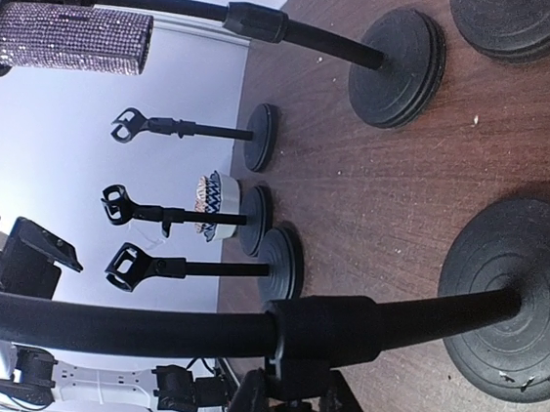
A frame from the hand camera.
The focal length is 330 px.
Question: To tap the purple microphone on the edge nearest to the gripper, which edge should the gripper aim for, left or right as seen by the camera?
Answer: right

Question: If one sentence says the purple microphone is not left of centre and another says the purple microphone is not right of centre, which sentence is correct, the first or the second?
Answer: the second

